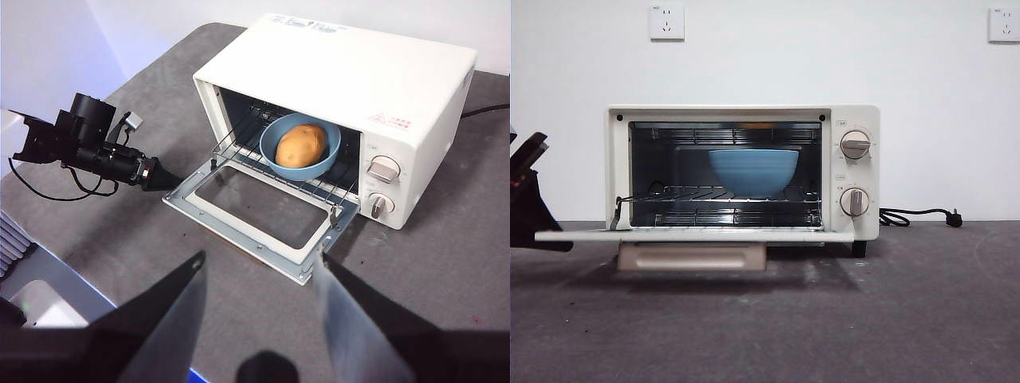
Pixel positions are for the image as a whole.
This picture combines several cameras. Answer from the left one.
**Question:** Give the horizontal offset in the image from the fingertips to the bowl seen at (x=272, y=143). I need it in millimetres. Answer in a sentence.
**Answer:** The left/right displacement of the bowl seen at (x=272, y=143) relative to the tool tip is 19 mm to the right.

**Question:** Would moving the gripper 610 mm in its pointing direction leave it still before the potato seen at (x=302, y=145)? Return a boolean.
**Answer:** False

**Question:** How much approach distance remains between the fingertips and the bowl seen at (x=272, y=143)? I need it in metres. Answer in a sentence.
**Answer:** Along the gripper's pointing direction, the bowl seen at (x=272, y=143) lies ahead of the fingertips by 0.431 m.

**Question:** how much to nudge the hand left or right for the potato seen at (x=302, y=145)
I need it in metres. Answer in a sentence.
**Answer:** The side-to-side move that centers the gripper on the potato seen at (x=302, y=145) is 0.060 m to the right.

